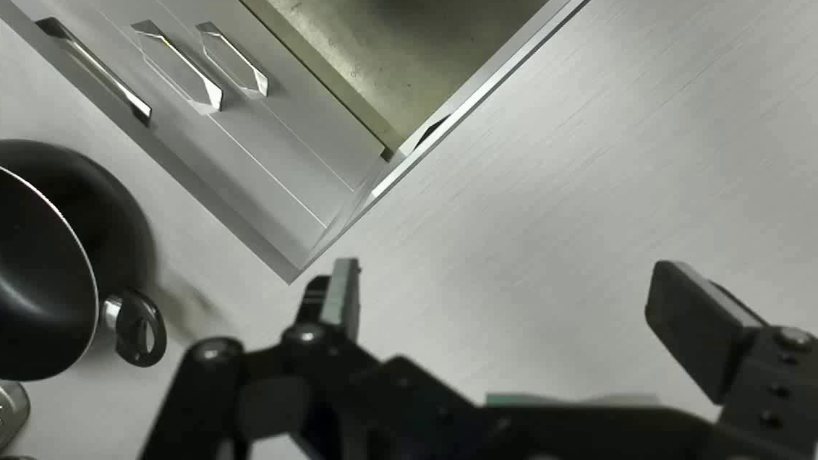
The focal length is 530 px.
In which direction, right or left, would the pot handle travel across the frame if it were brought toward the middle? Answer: right
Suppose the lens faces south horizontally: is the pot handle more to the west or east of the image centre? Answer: east
